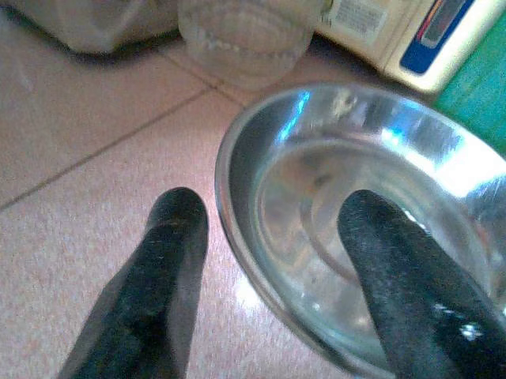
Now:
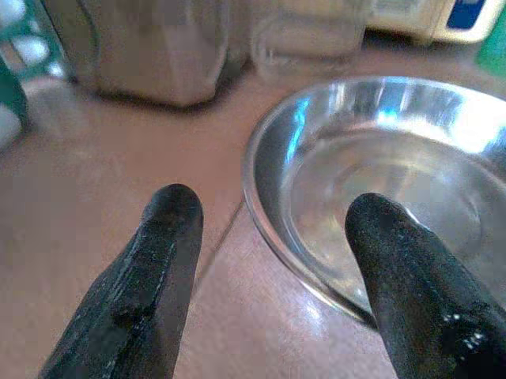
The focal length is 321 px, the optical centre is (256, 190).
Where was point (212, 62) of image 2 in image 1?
[111, 16]
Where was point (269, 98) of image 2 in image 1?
[188, 76]
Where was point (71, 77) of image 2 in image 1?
out of view
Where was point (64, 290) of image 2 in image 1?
out of view
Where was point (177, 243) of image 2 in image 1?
on the gripper
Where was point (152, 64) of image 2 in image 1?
out of view
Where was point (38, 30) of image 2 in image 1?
out of view
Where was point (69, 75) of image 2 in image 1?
out of view
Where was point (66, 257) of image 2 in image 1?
out of view
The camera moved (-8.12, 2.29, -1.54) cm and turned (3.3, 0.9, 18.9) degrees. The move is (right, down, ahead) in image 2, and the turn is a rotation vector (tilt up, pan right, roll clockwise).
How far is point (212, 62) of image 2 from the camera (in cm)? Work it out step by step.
Match in image 1: (111, 16)
Lens distortion: small
With the camera's turn undone = (111, 16) rotated by (-3.3, -0.9, -18.9) degrees = (64, 93)
Shift in x = 64 − 212 = -148 px
Pixels from centre = 64 − 256 = -192 px
Depth = (focal length × move right − pixels from centre × move ahead) / shift = (321 × (-8.12) − (-192) × (-1.54)) / (-148) = (-2606.52 − 295.68) / (-148) = -2902.2 / (-148) = 19.6 cm
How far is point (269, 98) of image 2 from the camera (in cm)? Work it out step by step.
Match in image 1: (188, 76)
Lens distortion: small
With the camera's turn undone = (188, 76) rotated by (-3.3, -0.9, -18.9) degrees = (154, 124)
Shift in x = 154 − 269 = -115 px
Pixels from centre = 154 − 256 = -102 px
Depth = (focal length × move right − pixels from centre × move ahead) / shift = (321 × (-8.12) − (-102) × (-1.54)) / (-115) = (-2606.52 − 157.08) / (-115) = -2763.6 / (-115) = 24.0 cm
